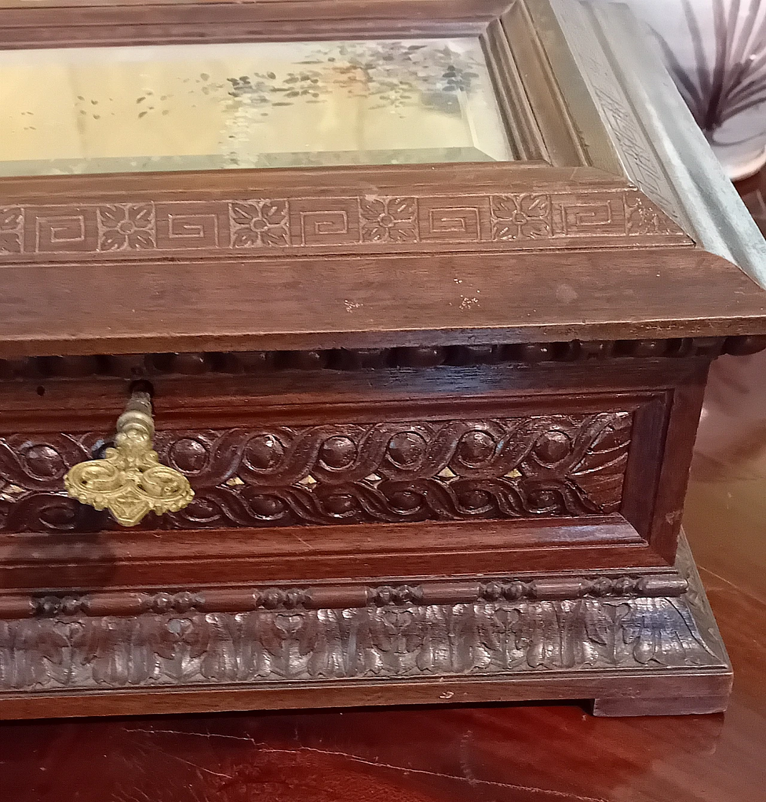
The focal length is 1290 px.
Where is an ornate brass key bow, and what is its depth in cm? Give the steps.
Position in the image: (130, 472)
Edge pixels: (122, 524), (144, 392)
Apparent span = √((144 − 122)² + (524 − 392)²) = 134 px
Actual span ≈ 3.6 cm
Depth = focal length × actual span / apparent span = 1290 × 3.6 / 134 = 34.7 cm
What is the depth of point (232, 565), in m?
0.40
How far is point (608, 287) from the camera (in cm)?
34.2
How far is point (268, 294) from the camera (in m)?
0.34
